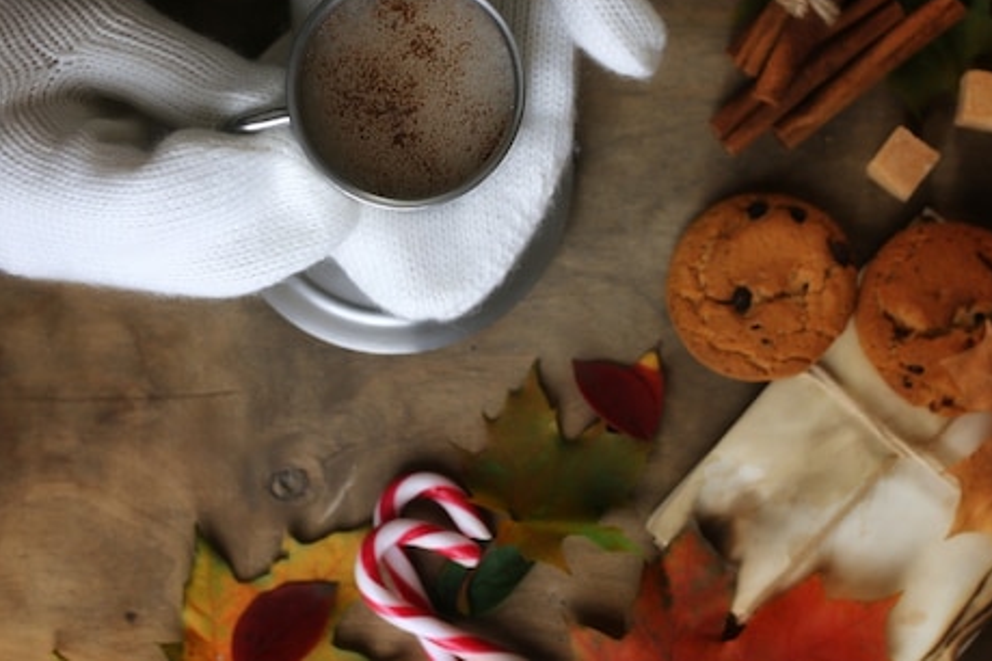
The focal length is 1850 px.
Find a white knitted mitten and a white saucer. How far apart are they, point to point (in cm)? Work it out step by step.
White knitted mitten: pixel (52, 96), depth ≈ 59.9 cm
White saucer: pixel (403, 335), depth ≈ 70.1 cm
Difference across the image ≈ 14.0 cm
Depth difference = 70.1 - 59.9 = 10.2 cm
Distance = sqrt(difference across the image^2 + depth difference^2) = sqrt(14.0^2 + 10.2^2) = 17.3 cm
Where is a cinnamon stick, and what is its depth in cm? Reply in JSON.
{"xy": [869, 68], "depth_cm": 69.3}
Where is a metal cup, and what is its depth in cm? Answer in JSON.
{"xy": [400, 89], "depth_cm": 57.7}
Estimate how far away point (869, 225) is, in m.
0.708
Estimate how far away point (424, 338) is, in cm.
70.2
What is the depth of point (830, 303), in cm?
68.8
